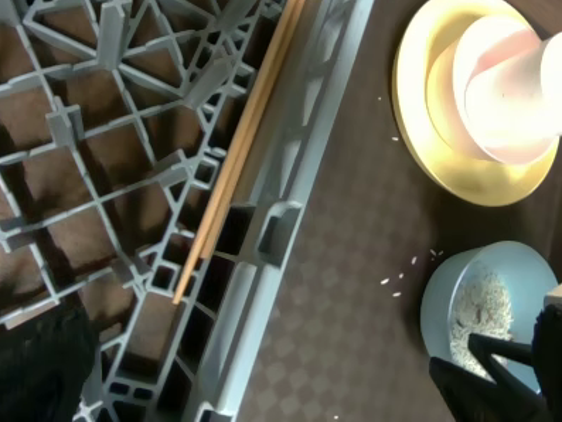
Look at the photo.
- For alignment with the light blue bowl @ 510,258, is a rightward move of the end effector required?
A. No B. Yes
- B
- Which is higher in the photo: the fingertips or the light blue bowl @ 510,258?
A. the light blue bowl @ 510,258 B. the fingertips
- A
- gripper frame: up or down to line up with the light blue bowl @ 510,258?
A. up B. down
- B
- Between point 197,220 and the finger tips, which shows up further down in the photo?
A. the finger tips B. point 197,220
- A
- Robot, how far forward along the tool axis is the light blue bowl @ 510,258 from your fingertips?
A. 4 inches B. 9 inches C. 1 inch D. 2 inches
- B
